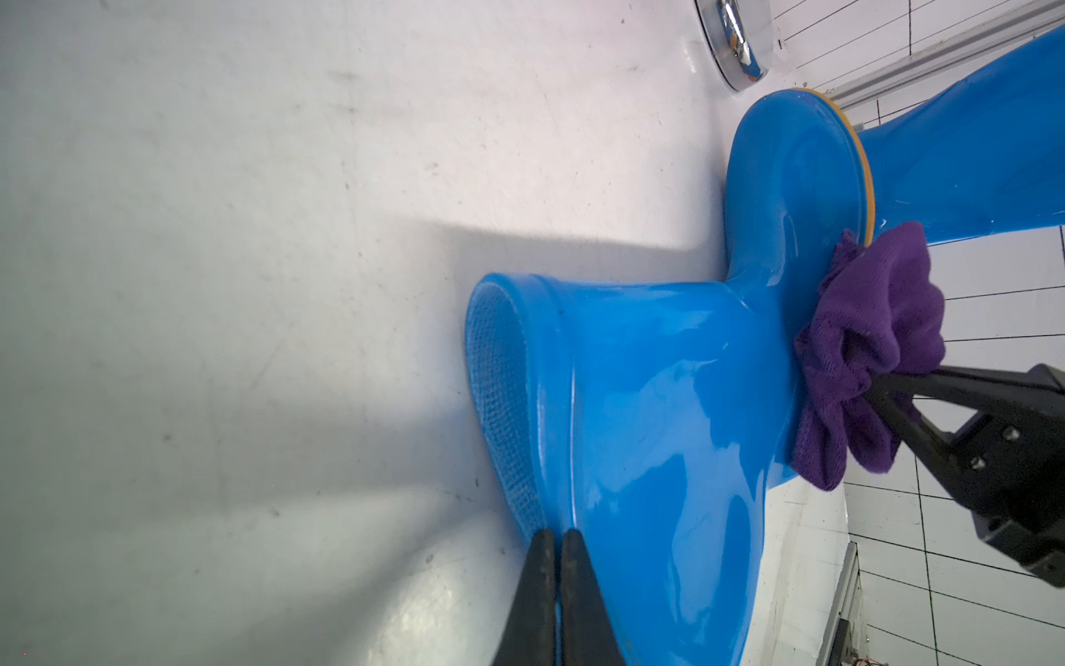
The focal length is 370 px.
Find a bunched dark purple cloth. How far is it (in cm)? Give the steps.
Position in the image: (863, 346)
Edges: (805, 328), (911, 374)
Apparent span = √((911 - 805)² + (374 - 328)²) = 116 px
True span ≈ 6.8 cm
Depth = focal length × true span / apparent span = 370 × 6.8 / 116 = 21.7 cm
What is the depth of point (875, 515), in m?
0.618
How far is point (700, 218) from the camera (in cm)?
24.7
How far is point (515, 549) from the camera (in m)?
0.118
